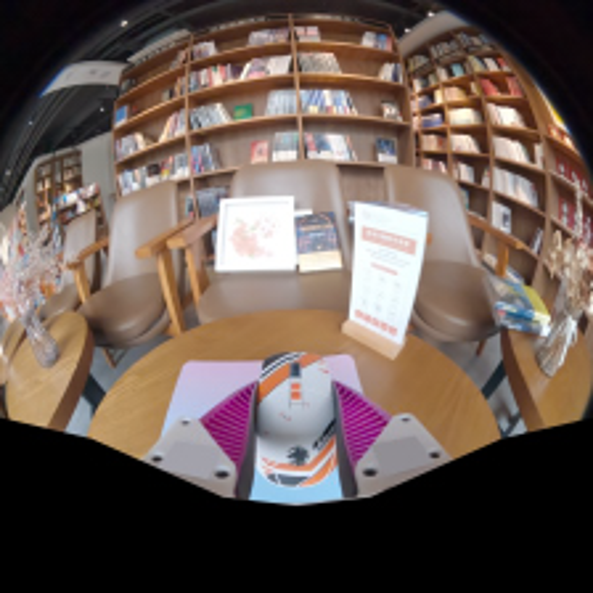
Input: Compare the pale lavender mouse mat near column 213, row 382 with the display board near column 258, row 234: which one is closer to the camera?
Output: pale lavender mouse mat
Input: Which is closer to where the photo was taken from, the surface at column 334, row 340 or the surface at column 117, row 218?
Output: surface at column 334, row 340
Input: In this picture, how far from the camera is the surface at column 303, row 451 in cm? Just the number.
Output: 12.1
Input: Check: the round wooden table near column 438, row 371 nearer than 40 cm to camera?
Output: Yes.
